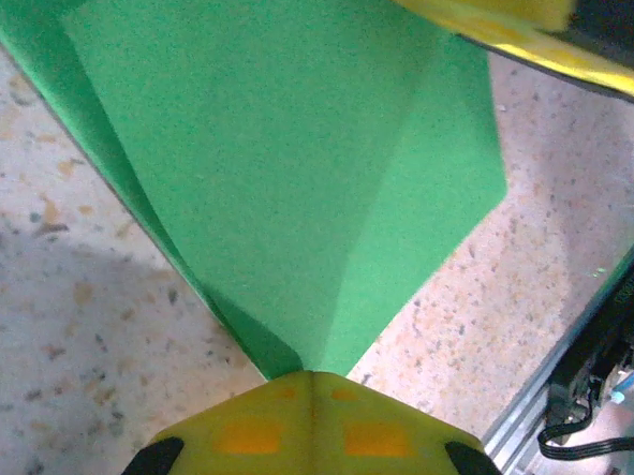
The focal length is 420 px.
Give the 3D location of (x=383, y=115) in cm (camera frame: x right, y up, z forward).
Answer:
(1.4, 2.7, 9.2)

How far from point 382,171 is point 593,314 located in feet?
0.772

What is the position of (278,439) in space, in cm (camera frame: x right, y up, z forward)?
(-0.6, -3.2, 6.6)

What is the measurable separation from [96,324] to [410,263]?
3.10 inches

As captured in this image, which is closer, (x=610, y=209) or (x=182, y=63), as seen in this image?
(x=182, y=63)

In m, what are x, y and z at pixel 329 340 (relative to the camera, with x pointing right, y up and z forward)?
(0.003, -0.025, 0.101)

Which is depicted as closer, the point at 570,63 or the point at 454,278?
the point at 570,63

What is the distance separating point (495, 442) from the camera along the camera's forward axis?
0.207 m

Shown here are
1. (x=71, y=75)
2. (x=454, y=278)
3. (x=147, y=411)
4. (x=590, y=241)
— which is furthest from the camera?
(x=590, y=241)

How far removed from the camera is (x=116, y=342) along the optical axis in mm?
67

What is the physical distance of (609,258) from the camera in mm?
246

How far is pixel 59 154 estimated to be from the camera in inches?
2.14

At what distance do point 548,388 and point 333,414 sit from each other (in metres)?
0.223

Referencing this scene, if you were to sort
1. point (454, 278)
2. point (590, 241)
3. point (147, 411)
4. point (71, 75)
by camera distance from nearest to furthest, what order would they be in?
point (71, 75)
point (147, 411)
point (454, 278)
point (590, 241)

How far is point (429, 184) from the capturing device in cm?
11.0

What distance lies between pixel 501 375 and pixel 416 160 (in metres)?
0.129

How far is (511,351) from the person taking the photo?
0.185 m

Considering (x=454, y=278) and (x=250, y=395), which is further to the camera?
(x=454, y=278)

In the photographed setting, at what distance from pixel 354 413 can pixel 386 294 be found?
44 millimetres

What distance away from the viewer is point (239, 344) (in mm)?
84

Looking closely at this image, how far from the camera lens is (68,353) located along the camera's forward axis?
0.204 feet

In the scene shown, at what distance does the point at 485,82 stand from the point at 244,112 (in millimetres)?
75

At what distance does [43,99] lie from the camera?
5.2 cm
